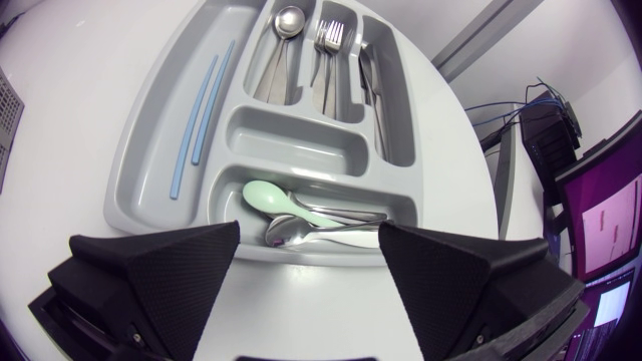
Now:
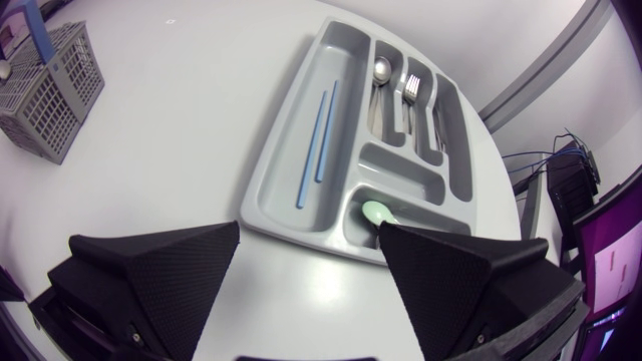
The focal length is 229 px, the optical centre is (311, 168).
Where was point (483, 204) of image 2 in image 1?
[436, 165]
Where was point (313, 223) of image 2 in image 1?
[188, 216]
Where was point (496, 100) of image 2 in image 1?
[451, 44]
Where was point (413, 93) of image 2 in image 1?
[336, 41]
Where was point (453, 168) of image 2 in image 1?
[392, 125]
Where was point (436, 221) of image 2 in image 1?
[360, 196]
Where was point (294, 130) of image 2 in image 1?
[172, 108]
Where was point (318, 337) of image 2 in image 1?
[218, 347]
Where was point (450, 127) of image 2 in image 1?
[386, 75]
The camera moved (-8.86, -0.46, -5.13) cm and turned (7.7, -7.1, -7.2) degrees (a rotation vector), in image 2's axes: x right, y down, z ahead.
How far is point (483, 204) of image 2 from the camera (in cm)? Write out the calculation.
In image 1: (436, 165)
Lens distortion: too large to triangulate
Depth ≈ 32.7 cm
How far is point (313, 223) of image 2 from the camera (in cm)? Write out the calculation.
In image 1: (188, 216)
Lens distortion: too large to triangulate
Depth ≈ 22.7 cm
